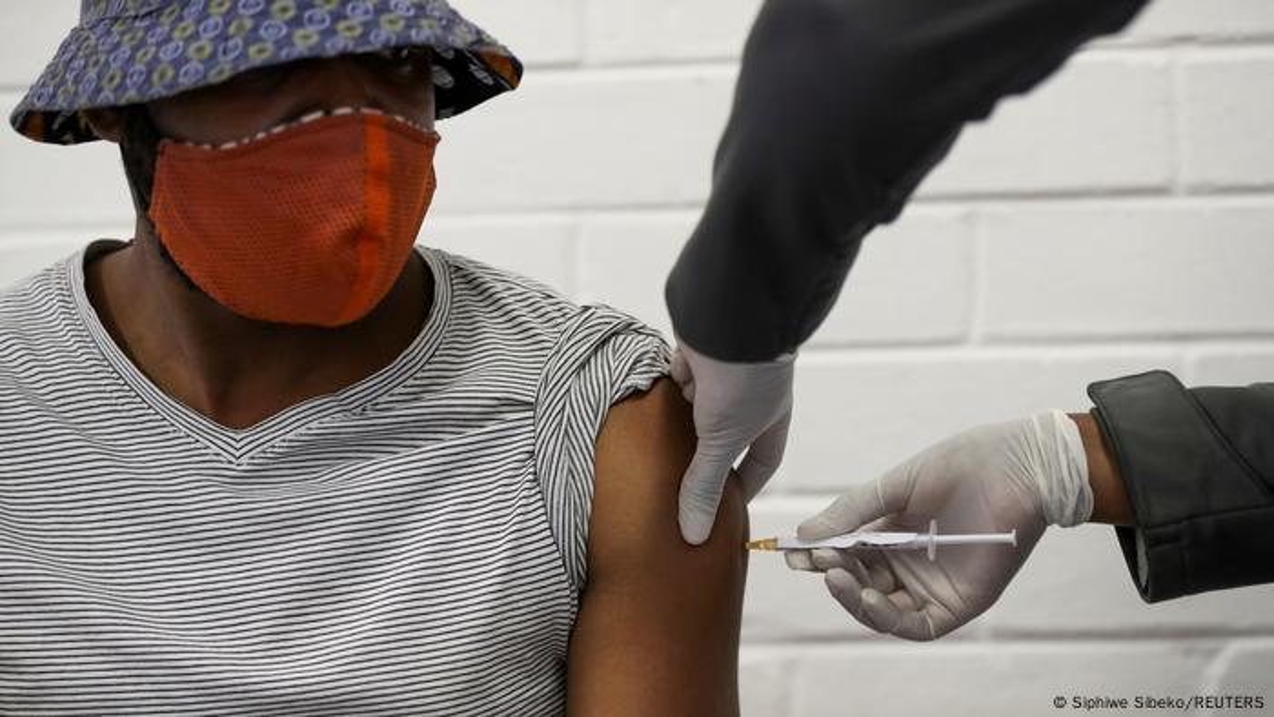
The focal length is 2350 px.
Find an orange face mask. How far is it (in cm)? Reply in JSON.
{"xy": [299, 215], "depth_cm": 103.2}
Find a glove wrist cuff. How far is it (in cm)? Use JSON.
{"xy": [1061, 470], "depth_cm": 119.6}
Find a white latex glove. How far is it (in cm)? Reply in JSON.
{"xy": [958, 503], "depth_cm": 122.4}
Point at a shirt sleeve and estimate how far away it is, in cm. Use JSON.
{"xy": [579, 415], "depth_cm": 109.8}
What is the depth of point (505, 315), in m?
1.15
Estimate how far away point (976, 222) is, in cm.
145.0
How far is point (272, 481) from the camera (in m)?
1.09
